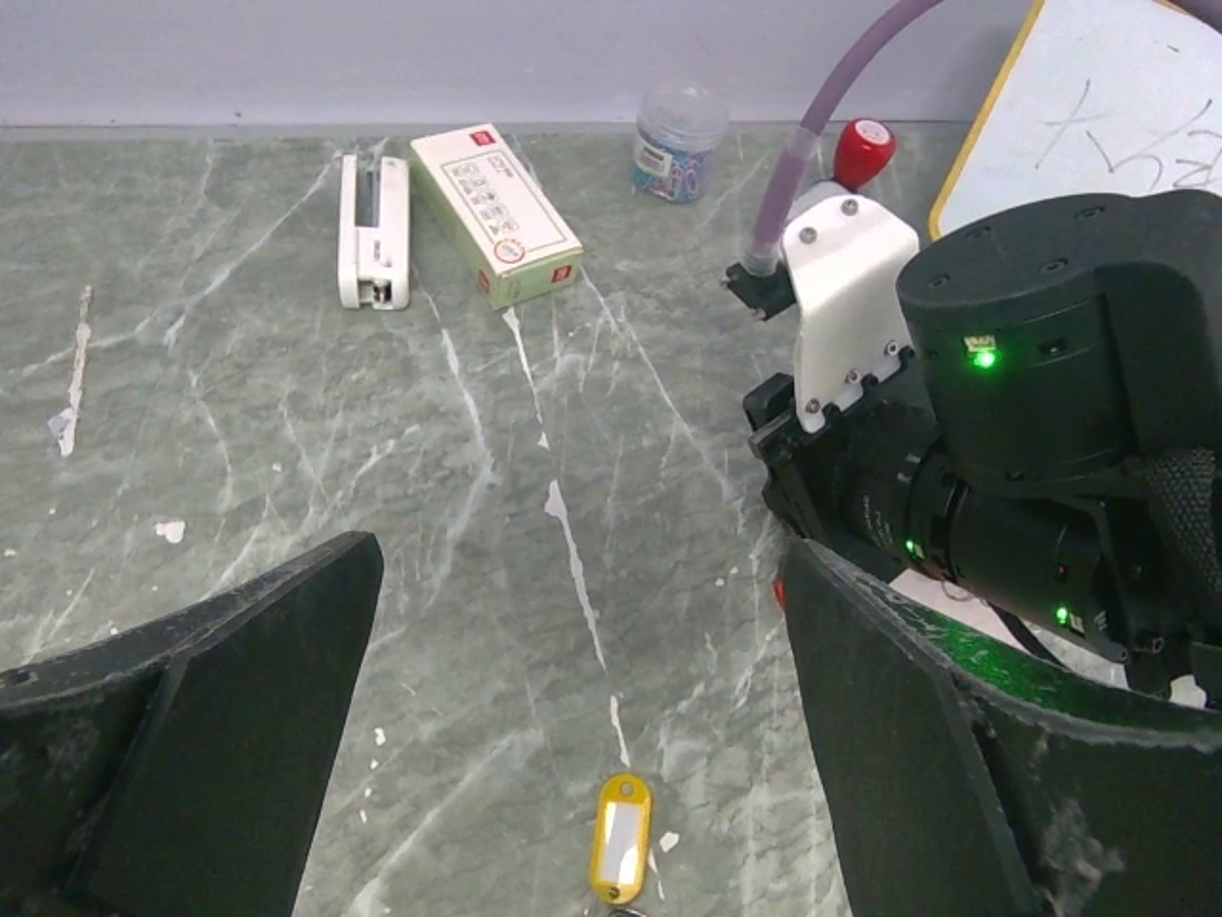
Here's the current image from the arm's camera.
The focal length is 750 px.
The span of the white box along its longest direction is 11.7 cm.
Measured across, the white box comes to 6.2 cm.
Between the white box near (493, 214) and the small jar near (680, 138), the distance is 14.1 cm.
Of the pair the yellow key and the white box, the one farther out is the white box.
